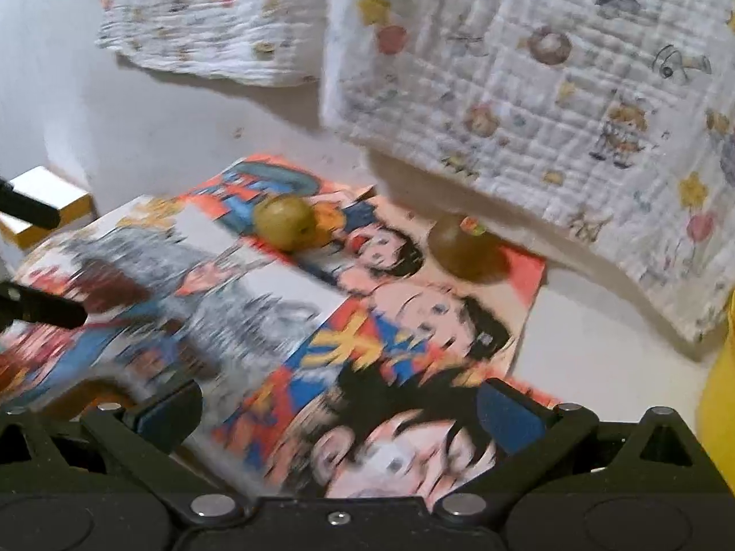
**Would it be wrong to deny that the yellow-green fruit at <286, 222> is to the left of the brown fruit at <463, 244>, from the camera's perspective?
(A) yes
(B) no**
A

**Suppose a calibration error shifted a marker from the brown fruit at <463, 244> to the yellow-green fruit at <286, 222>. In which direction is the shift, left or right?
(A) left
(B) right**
A

